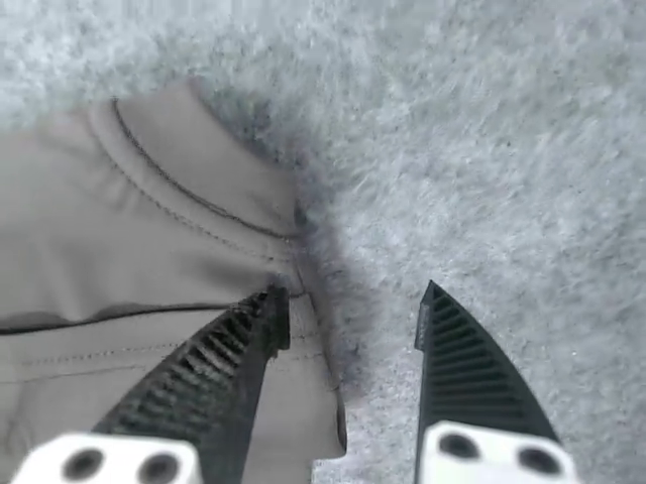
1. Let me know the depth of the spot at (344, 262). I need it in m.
0.148 metres
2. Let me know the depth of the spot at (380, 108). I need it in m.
0.126 metres
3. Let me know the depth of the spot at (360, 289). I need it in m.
0.152 metres
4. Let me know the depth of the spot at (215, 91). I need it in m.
0.127 metres
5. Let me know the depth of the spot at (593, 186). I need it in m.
0.131 metres
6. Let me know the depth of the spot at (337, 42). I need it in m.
0.120 metres
